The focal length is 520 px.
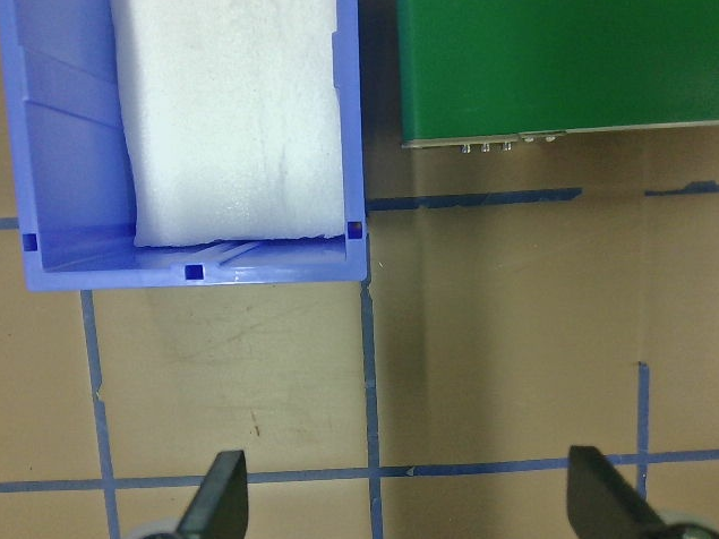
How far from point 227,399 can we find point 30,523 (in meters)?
0.223

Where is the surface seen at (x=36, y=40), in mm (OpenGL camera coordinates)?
(-190, 135, -310)

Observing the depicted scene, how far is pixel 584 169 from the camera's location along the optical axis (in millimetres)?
436

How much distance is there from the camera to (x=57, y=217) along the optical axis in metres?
0.325

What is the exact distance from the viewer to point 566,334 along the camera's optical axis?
455 millimetres

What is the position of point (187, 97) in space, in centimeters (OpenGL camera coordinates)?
(-13.0, 12.9, -39.7)

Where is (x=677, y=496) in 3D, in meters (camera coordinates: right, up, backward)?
(0.291, -0.208, -0.475)

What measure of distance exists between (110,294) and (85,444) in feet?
0.460

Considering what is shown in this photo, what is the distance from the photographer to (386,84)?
0.427m

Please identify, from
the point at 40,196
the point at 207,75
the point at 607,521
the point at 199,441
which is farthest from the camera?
the point at 199,441

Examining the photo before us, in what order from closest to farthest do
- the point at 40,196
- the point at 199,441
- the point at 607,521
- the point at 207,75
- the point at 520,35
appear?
the point at 607,521
the point at 40,196
the point at 520,35
the point at 207,75
the point at 199,441

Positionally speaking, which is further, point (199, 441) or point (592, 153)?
point (199, 441)

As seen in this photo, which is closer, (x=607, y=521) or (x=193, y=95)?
(x=607, y=521)

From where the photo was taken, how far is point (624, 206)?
0.440m

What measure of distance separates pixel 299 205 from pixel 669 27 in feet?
0.938

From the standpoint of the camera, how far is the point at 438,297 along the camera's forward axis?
1.480 ft

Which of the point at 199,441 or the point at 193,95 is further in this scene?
the point at 199,441

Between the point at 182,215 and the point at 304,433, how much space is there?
21.6 centimetres

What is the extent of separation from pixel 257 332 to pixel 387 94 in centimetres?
22.8

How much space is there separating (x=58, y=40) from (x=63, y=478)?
373mm

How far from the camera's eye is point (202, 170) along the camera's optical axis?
404 millimetres

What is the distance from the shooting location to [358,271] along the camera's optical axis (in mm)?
308

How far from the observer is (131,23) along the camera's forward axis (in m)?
0.391
